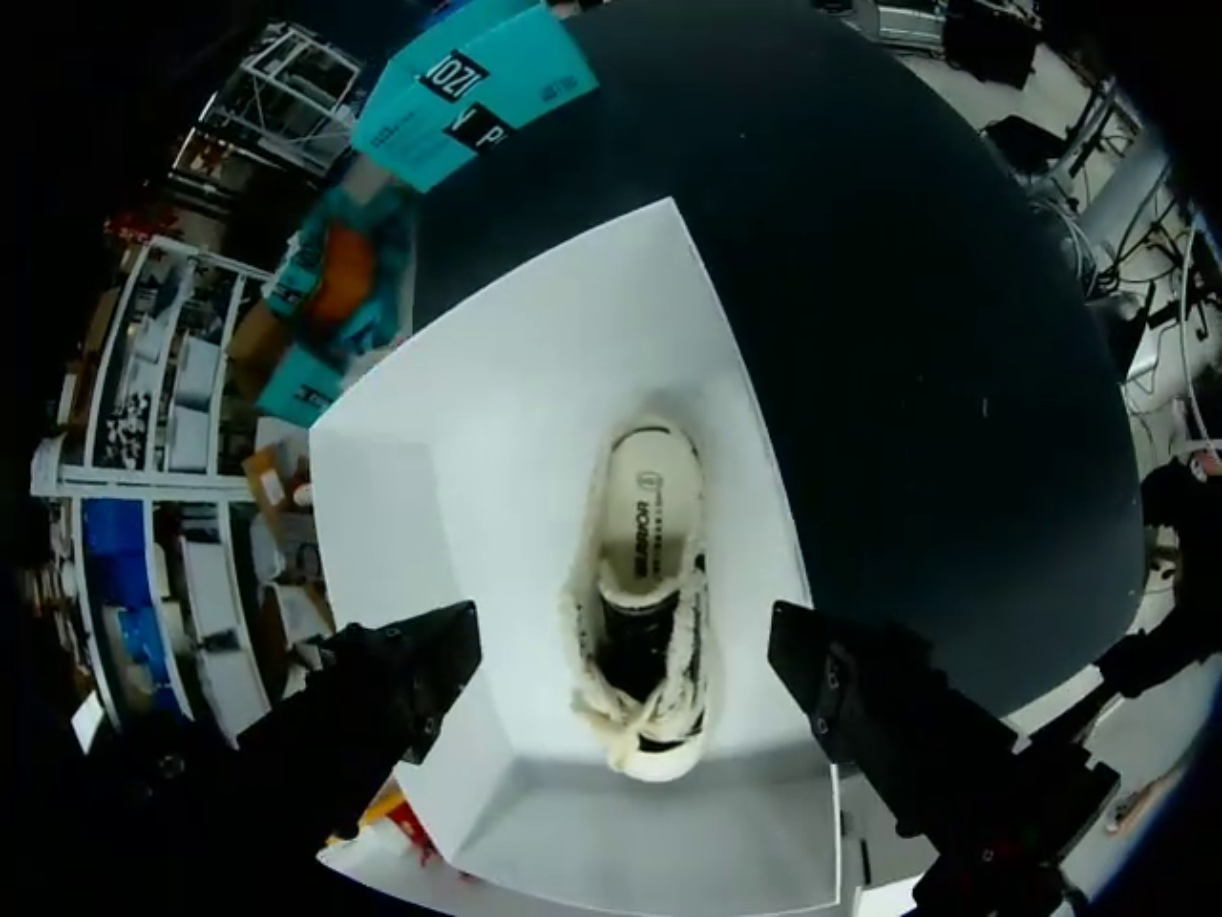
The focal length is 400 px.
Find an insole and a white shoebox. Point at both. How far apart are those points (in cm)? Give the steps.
Insole: pixel (652, 507), depth ≈ 25.9 cm
White shoebox: pixel (455, 457), depth ≈ 35.6 cm
Difference in the image plane ≈ 17.9 cm
Depth difference = 35.6 - 25.9 = 9.7 cm
Straight-line distance = sqrt(difference in the image plane^2 + depth difference^2) = sqrt(17.9^2 + 9.7^2) = 20.4 cm
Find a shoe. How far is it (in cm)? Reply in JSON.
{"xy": [634, 602], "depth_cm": 20.6}
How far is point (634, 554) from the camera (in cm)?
26.5
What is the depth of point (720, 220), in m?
0.277
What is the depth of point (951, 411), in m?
0.211
